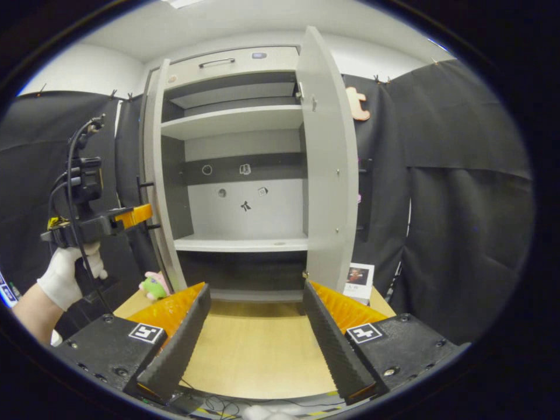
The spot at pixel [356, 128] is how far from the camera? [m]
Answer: Depth: 0.947 m.
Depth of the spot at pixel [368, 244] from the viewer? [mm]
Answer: Close to 1073 mm.
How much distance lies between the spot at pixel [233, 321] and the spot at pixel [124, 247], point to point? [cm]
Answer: My estimate is 87.7 cm.
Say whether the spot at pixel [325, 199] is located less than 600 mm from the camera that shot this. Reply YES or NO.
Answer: YES
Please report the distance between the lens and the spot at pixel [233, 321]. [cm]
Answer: Around 64.6 cm.
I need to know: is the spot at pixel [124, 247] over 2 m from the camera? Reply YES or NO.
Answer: NO
